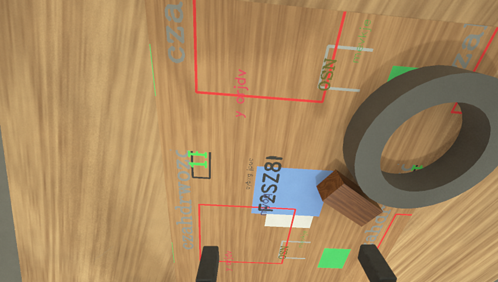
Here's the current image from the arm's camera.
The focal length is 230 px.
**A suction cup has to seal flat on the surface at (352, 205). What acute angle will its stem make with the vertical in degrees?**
0

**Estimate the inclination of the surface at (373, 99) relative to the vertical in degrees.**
0

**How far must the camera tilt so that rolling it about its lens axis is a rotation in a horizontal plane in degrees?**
29

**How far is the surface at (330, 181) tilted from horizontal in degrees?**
90

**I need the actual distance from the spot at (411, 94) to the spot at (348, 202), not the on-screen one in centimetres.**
10

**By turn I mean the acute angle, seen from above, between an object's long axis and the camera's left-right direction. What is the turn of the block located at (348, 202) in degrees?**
38

